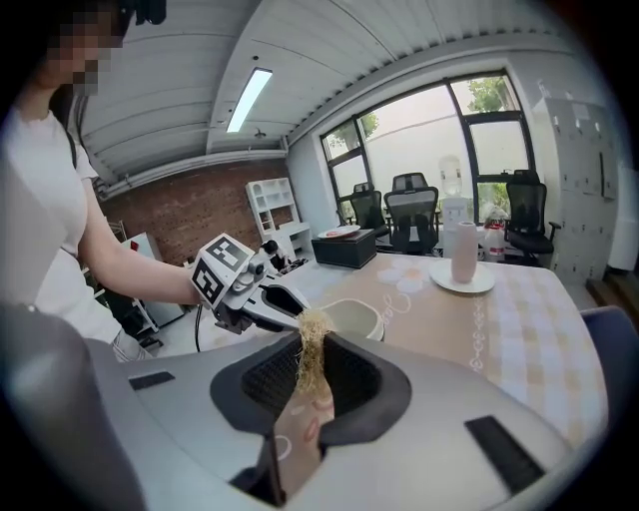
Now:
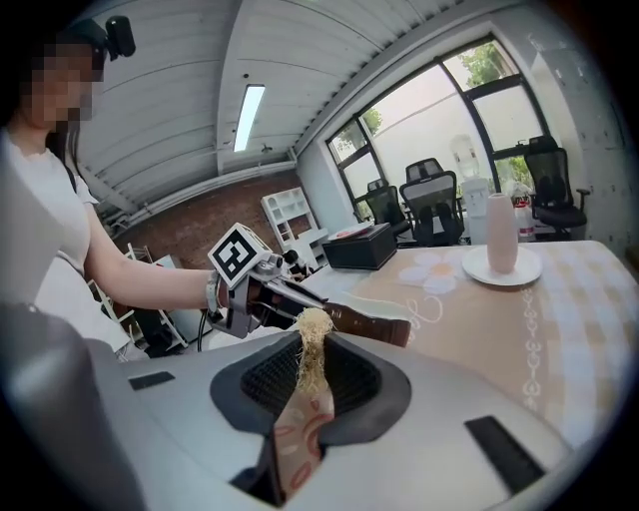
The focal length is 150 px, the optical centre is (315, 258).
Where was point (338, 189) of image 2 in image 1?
[325, 185]
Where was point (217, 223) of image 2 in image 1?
[197, 203]
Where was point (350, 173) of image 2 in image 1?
[339, 171]
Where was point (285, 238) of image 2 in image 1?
[265, 227]
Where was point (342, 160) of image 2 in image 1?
[333, 157]
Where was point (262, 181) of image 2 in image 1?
[249, 165]
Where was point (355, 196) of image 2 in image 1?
[341, 194]
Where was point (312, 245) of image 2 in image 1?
[292, 237]
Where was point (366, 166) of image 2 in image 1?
[356, 167]
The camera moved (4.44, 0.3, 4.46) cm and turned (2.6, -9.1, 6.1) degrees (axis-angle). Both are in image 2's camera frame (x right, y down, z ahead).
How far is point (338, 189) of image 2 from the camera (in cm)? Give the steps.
Match in image 1: (325, 185)
Lens distortion: small
Without the rotation = (325, 185) rotated by (-2.6, 9.1, -6.1) degrees = (341, 190)
Shift in x = 341 − 338 = 3 px, too small to triangulate
Depth by eye ≈ 293.7 cm
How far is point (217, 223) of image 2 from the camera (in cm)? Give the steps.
Match in image 1: (197, 203)
Lens distortion: too large to triangulate
Depth by eye ≈ 275.0 cm
